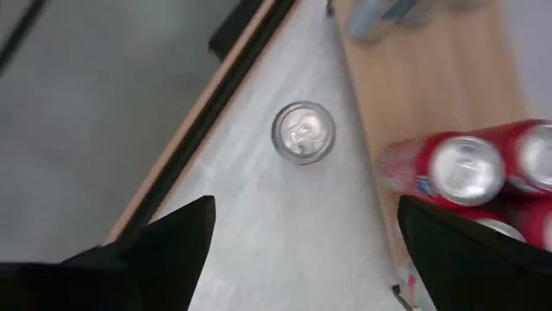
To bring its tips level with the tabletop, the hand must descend 10.9 in.
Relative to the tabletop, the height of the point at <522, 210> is 5.8 in.
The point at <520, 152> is 6.4 in above the tabletop.
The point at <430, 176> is 6.3 in above the tabletop.
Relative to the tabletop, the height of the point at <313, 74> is 0.0 in.
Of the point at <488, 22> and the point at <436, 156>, the point at <436, 156> is higher.
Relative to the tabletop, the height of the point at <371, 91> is 1.7 in.
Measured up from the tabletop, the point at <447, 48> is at 1.7 in.
